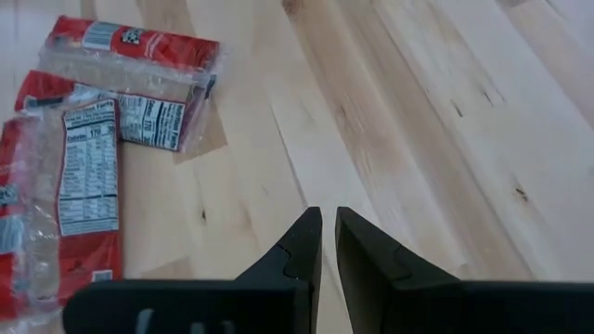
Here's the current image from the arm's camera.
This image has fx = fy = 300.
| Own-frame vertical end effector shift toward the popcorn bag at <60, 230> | Down. |
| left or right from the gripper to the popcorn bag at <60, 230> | Left. |
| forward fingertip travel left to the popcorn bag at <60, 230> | 9.4 cm. |
